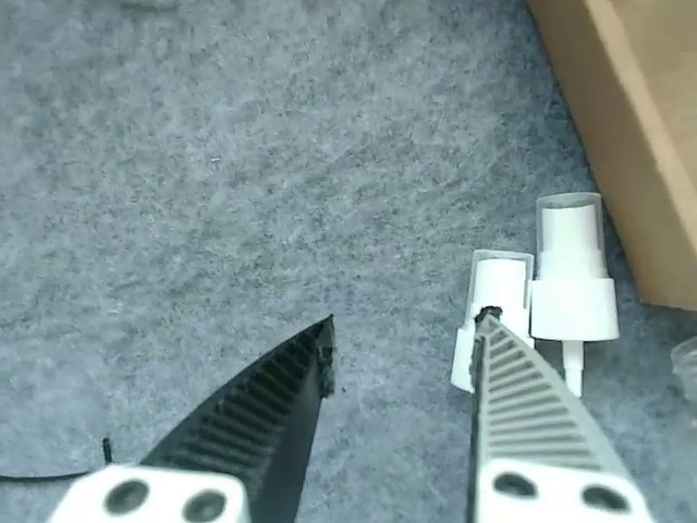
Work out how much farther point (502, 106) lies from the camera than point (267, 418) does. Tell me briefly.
Relative to the camera, point (502, 106) is deeper than point (267, 418) by 0.059 m.
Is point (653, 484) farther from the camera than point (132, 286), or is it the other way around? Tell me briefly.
Ranking point (653, 484) and point (132, 286) by depth, the farther comes out as point (132, 286).
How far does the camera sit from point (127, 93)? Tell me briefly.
The z-distance from the camera to point (127, 93) is 0.179 m.
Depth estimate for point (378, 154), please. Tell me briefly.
The distance from the camera to point (378, 154) is 0.163 m.
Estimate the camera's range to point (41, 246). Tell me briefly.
The distance between the lens and point (41, 246) is 0.185 m.
